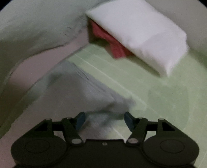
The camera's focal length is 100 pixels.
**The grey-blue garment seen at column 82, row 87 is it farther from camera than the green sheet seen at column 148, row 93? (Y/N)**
Y

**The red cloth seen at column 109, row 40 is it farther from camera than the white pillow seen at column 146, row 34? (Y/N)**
Y

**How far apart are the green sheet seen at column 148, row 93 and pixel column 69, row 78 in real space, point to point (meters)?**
Close to 0.208 m.

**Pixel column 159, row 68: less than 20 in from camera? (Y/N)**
Y

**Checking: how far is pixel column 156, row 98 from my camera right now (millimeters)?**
That's 176 mm.

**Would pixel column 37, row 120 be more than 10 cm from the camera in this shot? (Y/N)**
Y

